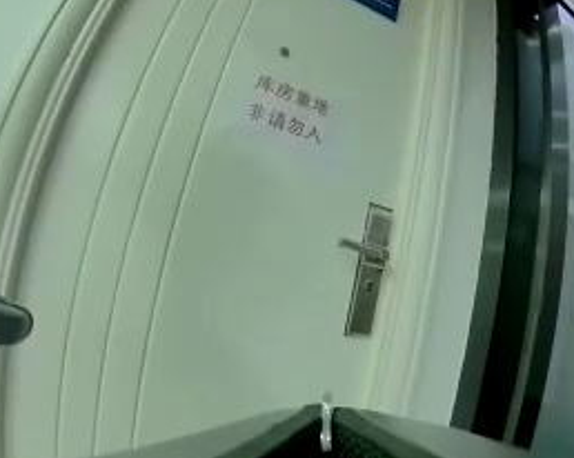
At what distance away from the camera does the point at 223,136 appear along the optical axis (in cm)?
72.5

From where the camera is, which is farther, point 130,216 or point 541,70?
point 541,70

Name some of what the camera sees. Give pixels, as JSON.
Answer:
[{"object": "thin silvery metal key", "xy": [325, 419]}]

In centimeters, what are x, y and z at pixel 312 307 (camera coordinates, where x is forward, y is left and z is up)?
(74.6, -5.7, -17.9)

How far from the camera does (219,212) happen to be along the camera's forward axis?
0.707 metres

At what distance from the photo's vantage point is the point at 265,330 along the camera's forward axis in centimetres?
71.1

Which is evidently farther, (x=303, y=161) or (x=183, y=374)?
(x=303, y=161)

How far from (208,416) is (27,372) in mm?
383

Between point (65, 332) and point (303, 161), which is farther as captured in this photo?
point (303, 161)

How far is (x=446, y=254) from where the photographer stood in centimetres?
82.7

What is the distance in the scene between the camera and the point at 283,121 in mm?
767

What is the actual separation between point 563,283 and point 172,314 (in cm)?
99.8

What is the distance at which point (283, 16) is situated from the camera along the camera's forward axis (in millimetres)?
793

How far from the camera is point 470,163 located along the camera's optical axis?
0.887 metres

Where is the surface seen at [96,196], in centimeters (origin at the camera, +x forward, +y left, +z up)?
(64.0, 38.1, 6.7)

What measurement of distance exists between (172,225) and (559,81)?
1215 mm

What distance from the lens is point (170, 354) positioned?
0.651 metres

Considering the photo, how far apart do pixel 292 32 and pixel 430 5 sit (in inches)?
21.14
